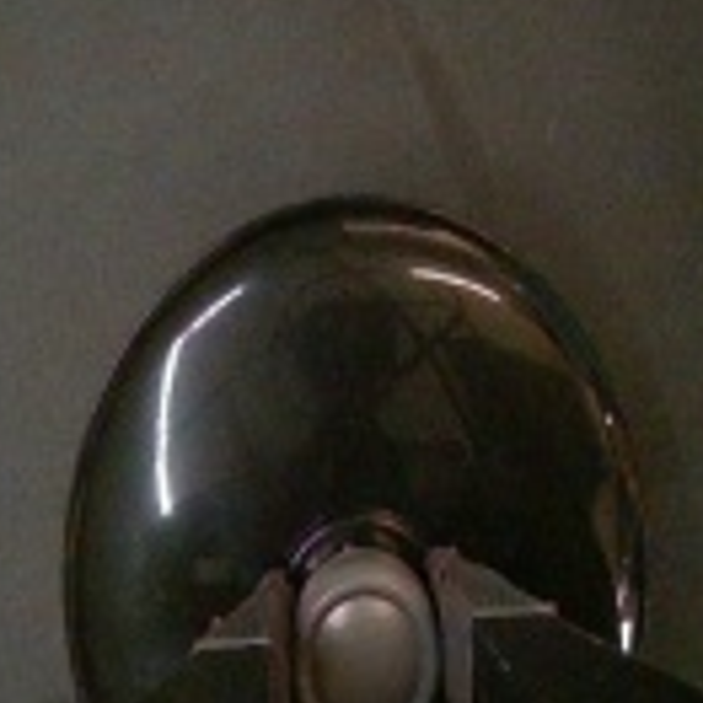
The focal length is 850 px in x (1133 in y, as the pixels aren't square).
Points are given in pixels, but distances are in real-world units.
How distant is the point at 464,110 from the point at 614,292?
0.05 meters

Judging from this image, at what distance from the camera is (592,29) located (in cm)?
20.2

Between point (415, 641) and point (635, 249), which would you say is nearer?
point (415, 641)

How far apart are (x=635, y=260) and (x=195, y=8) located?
0.11 m

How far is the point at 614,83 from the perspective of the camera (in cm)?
20.2

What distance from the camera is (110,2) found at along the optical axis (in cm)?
20.0

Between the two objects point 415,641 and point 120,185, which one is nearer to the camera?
point 415,641

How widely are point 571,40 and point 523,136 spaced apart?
2.0 cm

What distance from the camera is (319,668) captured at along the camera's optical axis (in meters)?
0.12

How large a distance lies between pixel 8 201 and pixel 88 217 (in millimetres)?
19

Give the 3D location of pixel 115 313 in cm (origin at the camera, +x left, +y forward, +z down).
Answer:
(5.5, 19.9, -0.6)

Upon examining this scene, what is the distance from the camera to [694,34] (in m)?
0.20

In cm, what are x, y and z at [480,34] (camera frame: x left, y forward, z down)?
(-3.0, 20.1, -5.4)

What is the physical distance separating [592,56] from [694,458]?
0.249ft

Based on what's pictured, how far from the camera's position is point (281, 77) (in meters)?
0.20

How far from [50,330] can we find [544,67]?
0.12 m

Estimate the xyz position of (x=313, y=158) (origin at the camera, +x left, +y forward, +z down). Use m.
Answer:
(0.009, 0.200, -0.033)

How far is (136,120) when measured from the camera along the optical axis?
0.653 ft

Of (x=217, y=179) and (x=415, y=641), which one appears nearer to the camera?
(x=415, y=641)

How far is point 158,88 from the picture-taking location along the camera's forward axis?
0.653ft

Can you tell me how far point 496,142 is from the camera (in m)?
0.20
